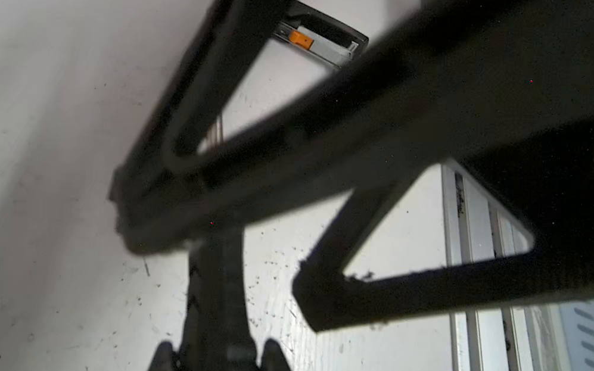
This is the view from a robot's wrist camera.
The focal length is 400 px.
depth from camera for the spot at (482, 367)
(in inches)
12.3

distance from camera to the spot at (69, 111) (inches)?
9.6

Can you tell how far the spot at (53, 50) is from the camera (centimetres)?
25.5

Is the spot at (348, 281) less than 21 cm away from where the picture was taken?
yes

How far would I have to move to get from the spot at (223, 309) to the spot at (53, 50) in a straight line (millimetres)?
258

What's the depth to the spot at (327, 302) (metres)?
0.123

